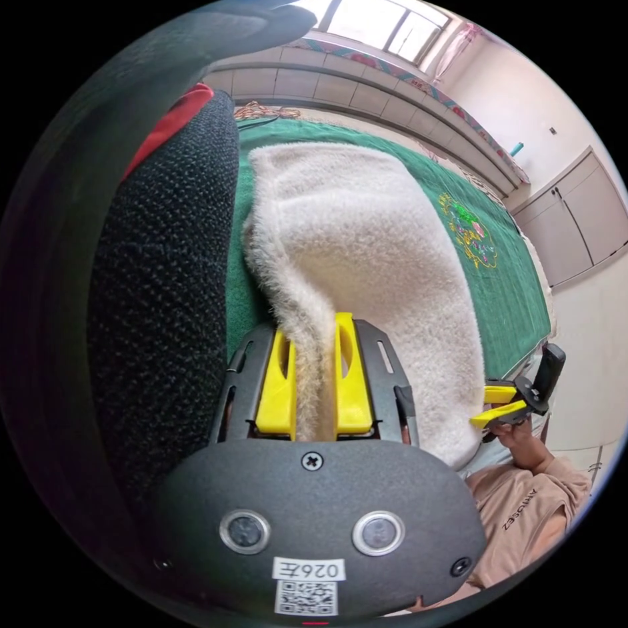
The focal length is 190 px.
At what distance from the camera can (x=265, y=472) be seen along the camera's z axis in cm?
4.2

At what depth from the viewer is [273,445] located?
5.0 centimetres

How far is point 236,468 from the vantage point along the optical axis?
42mm

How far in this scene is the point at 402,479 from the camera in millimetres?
39

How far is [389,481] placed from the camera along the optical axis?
3.9cm

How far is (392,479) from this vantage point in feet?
0.128

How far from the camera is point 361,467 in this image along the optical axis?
4.4cm

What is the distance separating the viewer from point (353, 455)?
47 mm

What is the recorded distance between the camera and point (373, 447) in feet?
0.159
